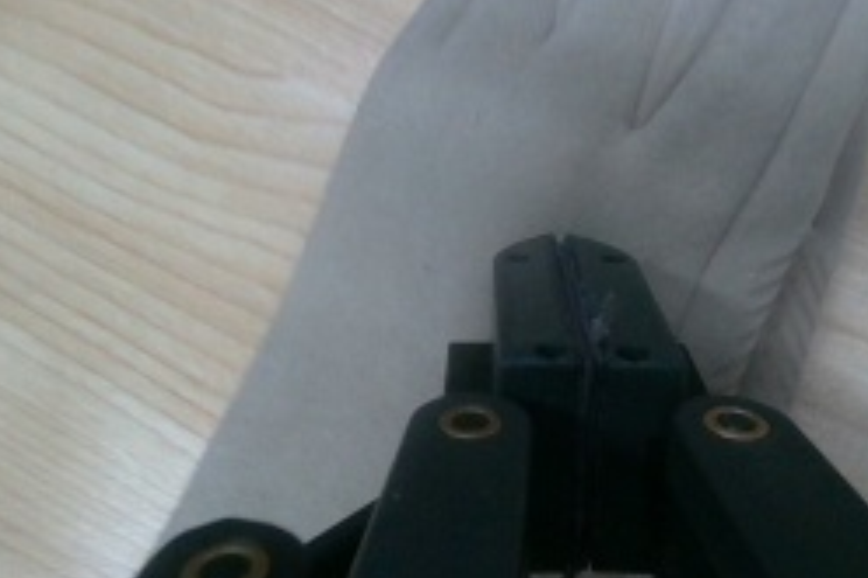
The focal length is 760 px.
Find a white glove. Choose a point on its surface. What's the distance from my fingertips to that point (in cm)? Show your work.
Where the fingertips would meet: pixel (542, 313), depth: about 11.2 cm
White glove: pixel (624, 92), depth: about 14.5 cm
Forward = object depth - fingertip depth = 14.5 - 11.2 = 3.3 cm
Right of the fingertips: about 1.8 cm
Down from the fingertips: about -4.0 cm
Straight-line distance = sqrt(forward^2 + right^2 + down^2) = sqrt(3.3^2 + 1.8^2 + (-4.0)^2) = 5.5 cm
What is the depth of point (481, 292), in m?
0.133
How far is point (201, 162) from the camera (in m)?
0.170
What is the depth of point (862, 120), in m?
0.141
